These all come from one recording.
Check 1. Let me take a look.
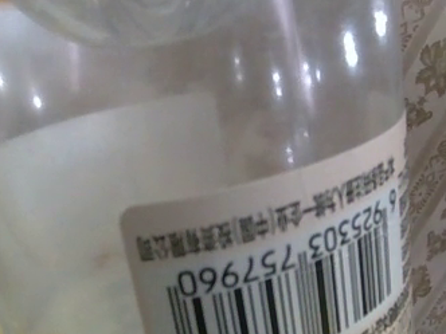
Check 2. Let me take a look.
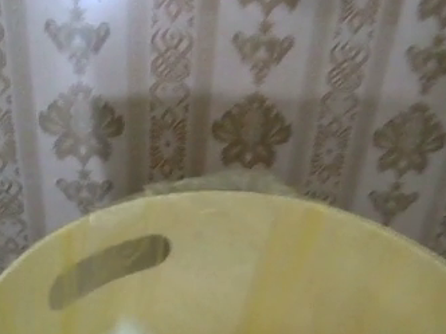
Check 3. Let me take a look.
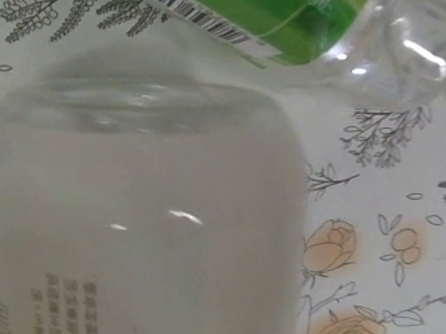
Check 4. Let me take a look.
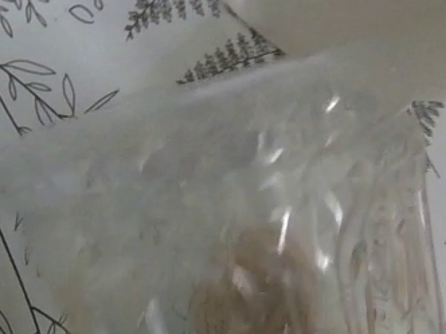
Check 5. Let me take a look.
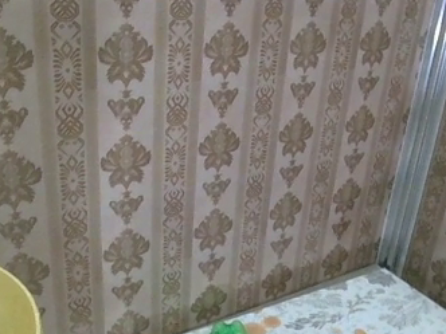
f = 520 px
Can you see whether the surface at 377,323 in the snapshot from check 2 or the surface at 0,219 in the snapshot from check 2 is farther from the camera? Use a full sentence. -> Depth comparison of the surface at 377,323 in the snapshot from check 2 and the surface at 0,219 in the snapshot from check 2: the farther is the surface at 0,219 in the snapshot from check 2.
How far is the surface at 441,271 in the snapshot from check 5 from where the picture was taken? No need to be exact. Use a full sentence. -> The surface at 441,271 in the snapshot from check 5 appears at a camera distance of 984mm.
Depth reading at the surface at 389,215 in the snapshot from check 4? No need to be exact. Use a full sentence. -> The estimated depth of the surface at 389,215 in the snapshot from check 4 from the camera is 152mm.
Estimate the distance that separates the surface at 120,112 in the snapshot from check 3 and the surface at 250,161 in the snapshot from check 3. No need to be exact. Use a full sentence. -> The surface at 120,112 in the snapshot from check 3 and the surface at 250,161 in the snapshot from check 3 sit about 37mm from each other.
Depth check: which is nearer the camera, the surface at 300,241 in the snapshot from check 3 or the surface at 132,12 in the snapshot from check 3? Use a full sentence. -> Of the surface at 300,241 in the snapshot from check 3 and the surface at 132,12 in the snapshot from check 3, nearest the camera position is the surface at 132,12 in the snapshot from check 3.
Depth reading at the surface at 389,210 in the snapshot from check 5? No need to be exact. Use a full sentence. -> Measured from the camera, the surface at 389,210 in the snapshot from check 5 is 1029mm away.
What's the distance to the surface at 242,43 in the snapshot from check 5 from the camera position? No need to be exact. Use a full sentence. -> The surface at 242,43 in the snapshot from check 5 lies at roughly 701mm from the camera.
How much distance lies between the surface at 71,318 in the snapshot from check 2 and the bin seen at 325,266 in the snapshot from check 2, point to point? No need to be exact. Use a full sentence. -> In the real scene, the surface at 71,318 in the snapshot from check 2 and the bin seen at 325,266 in the snapshot from check 2 are separated by 166mm, point to point.
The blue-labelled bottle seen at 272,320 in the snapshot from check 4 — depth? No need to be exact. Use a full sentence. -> The range from the camera to the blue-labelled bottle seen at 272,320 in the snapshot from check 4 is 121mm.
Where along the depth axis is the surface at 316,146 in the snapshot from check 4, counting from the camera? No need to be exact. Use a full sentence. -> The surface at 316,146 in the snapshot from check 4 is at a depth of 133mm.
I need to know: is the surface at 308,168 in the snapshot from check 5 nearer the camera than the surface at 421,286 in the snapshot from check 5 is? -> Yes.
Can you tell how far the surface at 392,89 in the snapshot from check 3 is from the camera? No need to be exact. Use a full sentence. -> The surface at 392,89 in the snapshot from check 3 sits 102mm from the camera.
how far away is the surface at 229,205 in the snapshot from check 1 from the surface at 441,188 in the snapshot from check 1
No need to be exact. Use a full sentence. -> Measured point to point, the surface at 441,188 in the snapshot from check 1 and the surface at 229,205 in the snapshot from check 1 are 680mm apart.
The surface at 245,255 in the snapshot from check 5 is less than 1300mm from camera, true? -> Yes.
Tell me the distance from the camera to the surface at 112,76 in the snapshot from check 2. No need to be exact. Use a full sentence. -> The camera sees the surface at 112,76 in the snapshot from check 2 at a depth of 415mm.
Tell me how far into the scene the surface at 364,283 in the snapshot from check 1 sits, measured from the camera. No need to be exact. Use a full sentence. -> The camera sees the surface at 364,283 in the snapshot from check 1 at a depth of 61mm.
